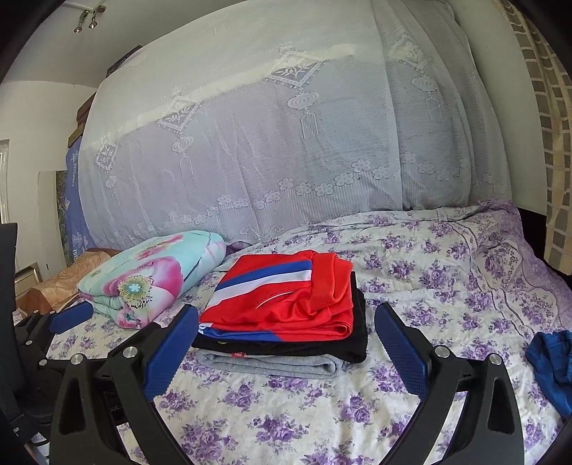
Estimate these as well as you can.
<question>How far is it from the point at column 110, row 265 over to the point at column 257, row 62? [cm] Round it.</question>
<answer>86</answer>
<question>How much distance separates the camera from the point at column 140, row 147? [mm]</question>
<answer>690</answer>
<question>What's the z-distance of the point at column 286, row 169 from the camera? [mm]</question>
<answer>628</answer>
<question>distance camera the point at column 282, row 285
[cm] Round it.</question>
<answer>34</answer>
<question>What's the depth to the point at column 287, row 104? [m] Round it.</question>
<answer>0.58</answer>
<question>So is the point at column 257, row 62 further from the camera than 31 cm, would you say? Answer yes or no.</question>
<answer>Yes</answer>
